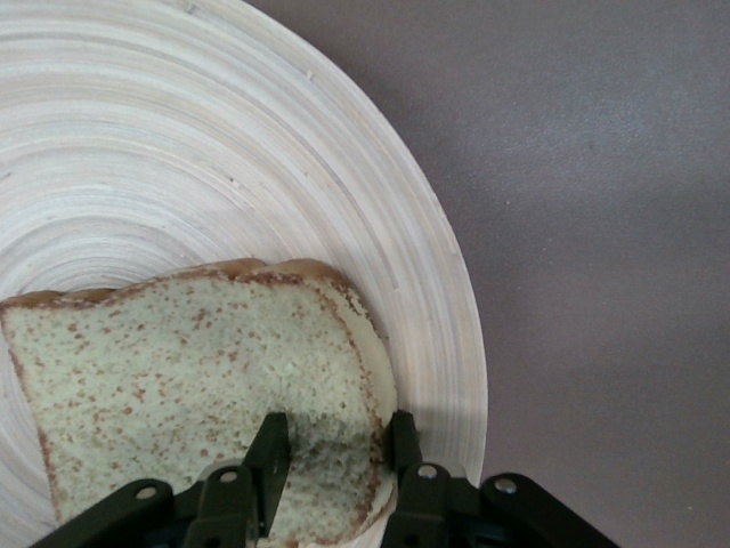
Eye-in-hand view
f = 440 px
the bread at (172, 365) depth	6 inches
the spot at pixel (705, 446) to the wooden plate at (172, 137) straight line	9 inches
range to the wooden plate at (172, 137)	6 inches
